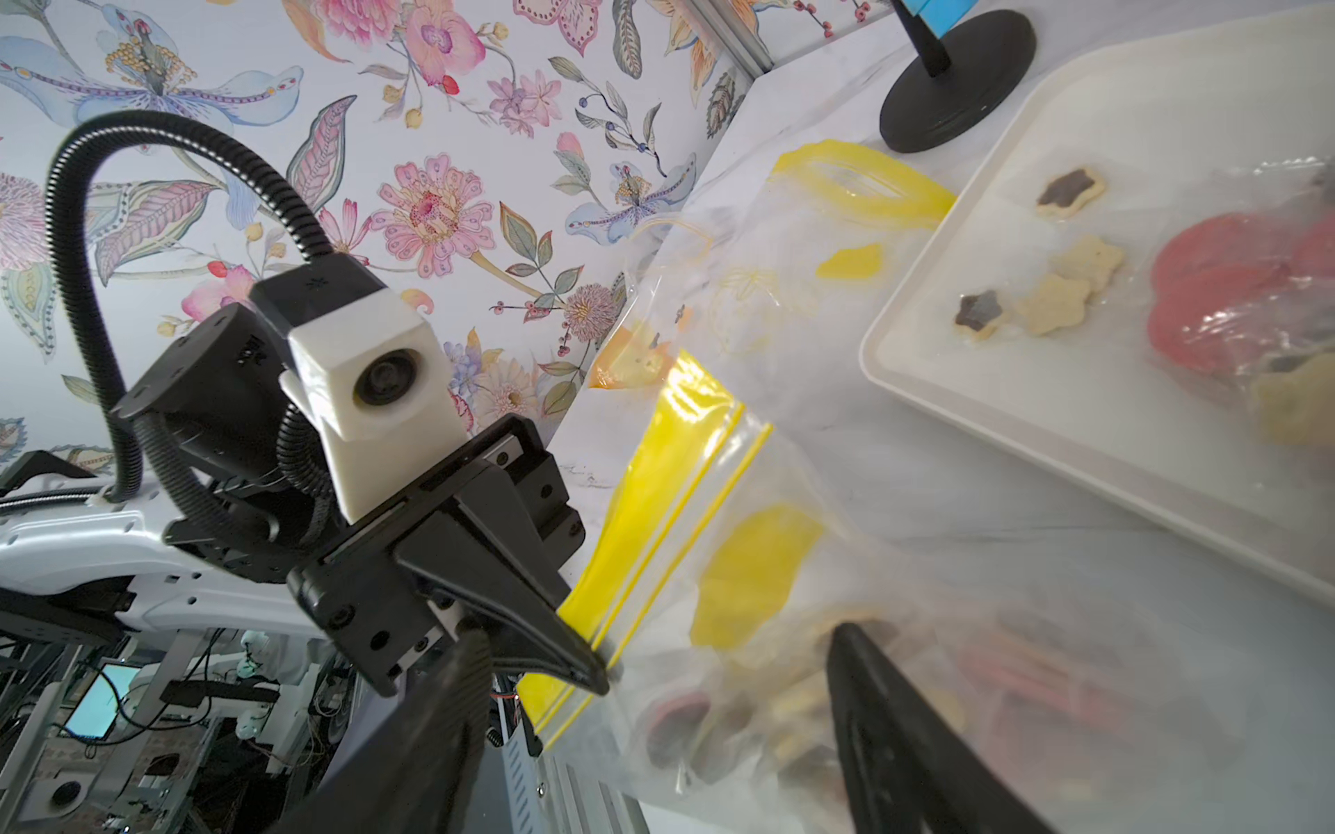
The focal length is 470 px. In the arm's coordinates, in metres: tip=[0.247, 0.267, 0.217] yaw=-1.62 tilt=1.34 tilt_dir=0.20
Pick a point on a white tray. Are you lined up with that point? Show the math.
White tray: pixel (1184, 105)
Where the gripper would land if lowered vertically: (1015, 780)
Gap right in the image ≈ 0.207 m
Gap up in the image ≈ 0.242 m
Image right, in the arm's axes = (cos(yaw), sin(yaw)) = (cos(-1.62), sin(-1.62)) = (-0.049, -0.999)
Image up, in the arm's axes = (-sin(yaw), cos(yaw)) = (0.999, -0.049)
Move = gap right × image right + gap up × image up = 0.207 × (-0.049, -0.999) + 0.242 × (0.999, -0.049) = (0.232, -0.219) m
Target = tip + move = (0.247, 0.267) + (0.232, -0.219) = (0.479, 0.048) m
Length of the move = √(0.232² + (-0.219)²) = 0.319 m
Lined up (within 0.02 m)? 0.319 ≥ 0.02, so no
